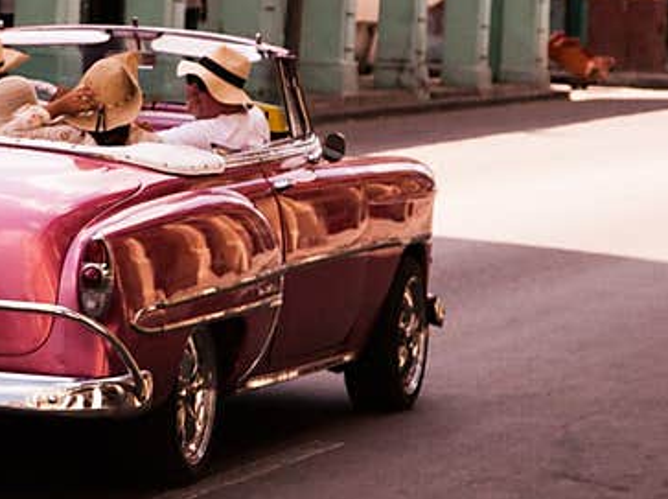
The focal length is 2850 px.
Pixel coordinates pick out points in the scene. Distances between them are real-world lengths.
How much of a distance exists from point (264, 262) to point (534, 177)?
1501cm

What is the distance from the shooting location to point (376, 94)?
36619mm

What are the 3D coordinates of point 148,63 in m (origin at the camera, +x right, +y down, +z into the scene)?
(-0.69, -0.69, 10.48)

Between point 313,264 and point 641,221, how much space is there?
10627 mm

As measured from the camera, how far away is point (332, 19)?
35685 millimetres

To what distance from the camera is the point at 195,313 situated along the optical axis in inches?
347

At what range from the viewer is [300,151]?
33.7ft

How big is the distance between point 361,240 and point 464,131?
20.7m

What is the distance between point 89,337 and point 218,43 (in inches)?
91.7

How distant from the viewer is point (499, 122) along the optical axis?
110 ft

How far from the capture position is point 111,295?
8.26 metres

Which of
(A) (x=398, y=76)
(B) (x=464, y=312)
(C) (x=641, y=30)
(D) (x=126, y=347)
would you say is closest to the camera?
(D) (x=126, y=347)

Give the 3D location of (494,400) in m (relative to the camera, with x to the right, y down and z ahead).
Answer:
(0.65, 0.61, 11.62)

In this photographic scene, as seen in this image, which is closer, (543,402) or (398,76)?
(543,402)

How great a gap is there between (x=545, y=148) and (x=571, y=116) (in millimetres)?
7185

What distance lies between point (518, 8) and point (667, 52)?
27.2ft

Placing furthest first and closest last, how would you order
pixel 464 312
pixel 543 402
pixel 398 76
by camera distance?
pixel 398 76 → pixel 464 312 → pixel 543 402

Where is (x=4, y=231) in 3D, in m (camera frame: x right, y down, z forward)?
(-0.95, -0.05, 8.24)

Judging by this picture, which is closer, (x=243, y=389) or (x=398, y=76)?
(x=243, y=389)

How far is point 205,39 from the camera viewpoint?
10426mm

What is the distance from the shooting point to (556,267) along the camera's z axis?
666 inches

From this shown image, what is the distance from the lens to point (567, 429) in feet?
35.8

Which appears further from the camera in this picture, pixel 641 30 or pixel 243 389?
pixel 641 30
